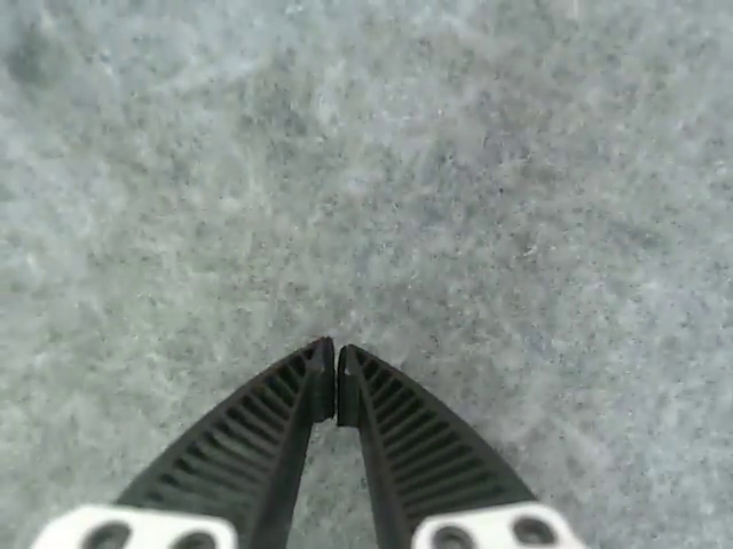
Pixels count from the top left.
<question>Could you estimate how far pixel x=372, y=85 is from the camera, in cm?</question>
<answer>13.8 centimeters</answer>
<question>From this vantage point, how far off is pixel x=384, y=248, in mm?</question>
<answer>135 millimeters</answer>
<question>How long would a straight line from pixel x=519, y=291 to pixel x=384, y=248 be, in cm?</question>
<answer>3.9 centimeters</answer>
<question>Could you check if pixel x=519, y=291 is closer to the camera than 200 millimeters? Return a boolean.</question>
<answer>true</answer>
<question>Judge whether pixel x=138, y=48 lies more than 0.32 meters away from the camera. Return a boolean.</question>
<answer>false</answer>
